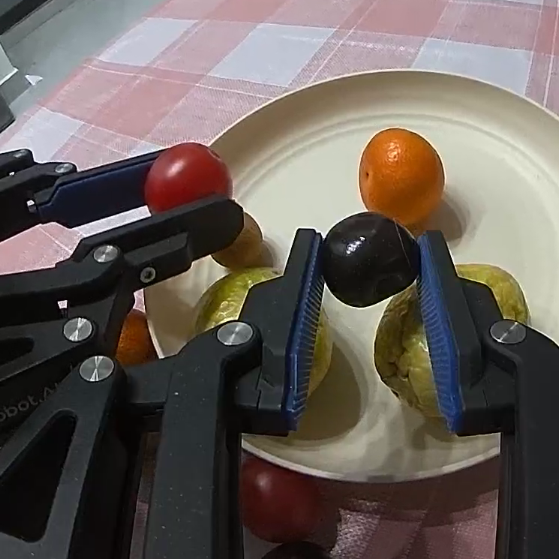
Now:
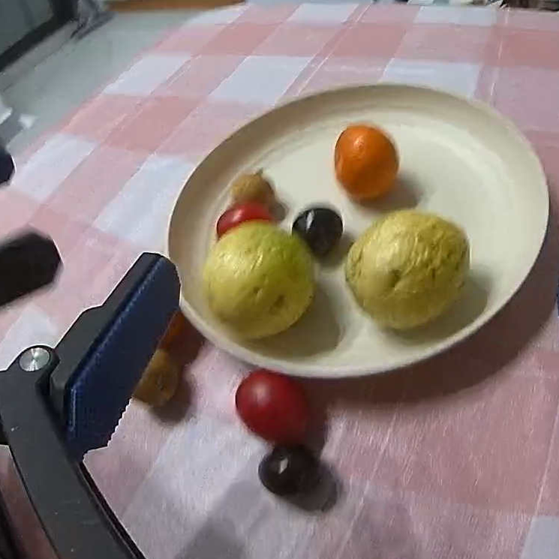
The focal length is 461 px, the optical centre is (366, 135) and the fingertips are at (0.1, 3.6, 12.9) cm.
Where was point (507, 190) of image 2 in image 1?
out of view
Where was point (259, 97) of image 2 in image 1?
[272, 75]
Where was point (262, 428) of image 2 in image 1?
[263, 526]
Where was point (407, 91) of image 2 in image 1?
[451, 83]
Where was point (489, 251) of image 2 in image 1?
[552, 303]
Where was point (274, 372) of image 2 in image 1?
[279, 465]
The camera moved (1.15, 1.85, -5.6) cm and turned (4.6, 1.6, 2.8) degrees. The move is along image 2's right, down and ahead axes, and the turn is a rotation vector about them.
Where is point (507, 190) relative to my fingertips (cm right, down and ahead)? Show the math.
In image 1: out of view, so can't triangulate
Estimated depth ≈ 23.3 cm
Right of the camera ≈ 7.4 cm
Down from the camera ≈ 2.9 cm
Offset = (right, down, depth) − fingertips = (7.4, 2.9, 23.3) − (0.1, 3.6, 12.9) = (7.3, -0.7, 10.4) cm
Between the fingers? no
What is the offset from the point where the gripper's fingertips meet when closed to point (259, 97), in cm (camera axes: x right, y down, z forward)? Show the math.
In image 1: (272, 75)
Lens distortion: small
Corrected for the turn = (272, 75) rotated by (-4.6, -1.6, -2.8) degrees = (257, 117)
Disparity in y = 117 − 97 = 20 px
Pixels from centre = 117 − 135 = -18 px
Depth = (focal length × move down − pixels from centre × move ahead) ÷ disparity = (461 × 1.85 − (-18) × (-5.6)) ÷ 20 = (852.85 − 100.8) ÷ 20 = 752.05 ÷ 20 = 37.6 cm
Right of the camera ≈ -8.9 cm
Down from the camera ≈ -3.2 cm
Offset = (right, down, depth) − fingertips = (-8.9, -3.2, 37.6) − (0.1, 3.6, 12.9) = (-9.0, -6.8, 24.7) cm
Between the fingers? no
